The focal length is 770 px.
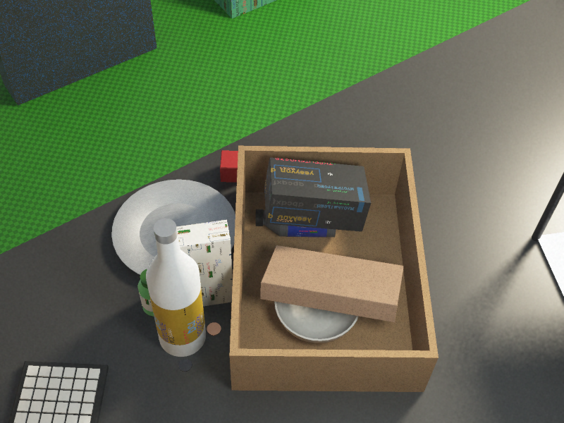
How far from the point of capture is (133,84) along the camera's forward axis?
2.467 meters

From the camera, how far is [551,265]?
1.346m

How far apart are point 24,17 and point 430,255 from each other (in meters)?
1.439

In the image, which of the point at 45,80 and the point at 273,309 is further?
the point at 45,80

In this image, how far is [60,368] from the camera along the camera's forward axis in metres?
1.194

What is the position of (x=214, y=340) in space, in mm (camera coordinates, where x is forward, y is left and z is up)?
(1248, 109, -209)

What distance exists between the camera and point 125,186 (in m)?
2.219

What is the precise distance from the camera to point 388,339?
1.255 meters

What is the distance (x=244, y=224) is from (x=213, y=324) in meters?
0.206

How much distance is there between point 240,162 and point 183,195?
0.154 meters

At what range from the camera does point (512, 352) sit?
4.102 ft

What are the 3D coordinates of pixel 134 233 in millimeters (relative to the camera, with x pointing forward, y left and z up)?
(1361, 261, -39)

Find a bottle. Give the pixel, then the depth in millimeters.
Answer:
[175, 294], 1079 millimeters

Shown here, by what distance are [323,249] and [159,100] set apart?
1237 mm

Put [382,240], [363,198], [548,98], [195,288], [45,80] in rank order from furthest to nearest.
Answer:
[45,80] > [548,98] > [382,240] > [363,198] > [195,288]

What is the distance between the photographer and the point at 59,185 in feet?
7.264

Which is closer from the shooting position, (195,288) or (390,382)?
(195,288)

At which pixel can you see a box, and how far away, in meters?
(333,283), 1.184 meters

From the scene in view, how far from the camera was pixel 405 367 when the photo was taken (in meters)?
1.135
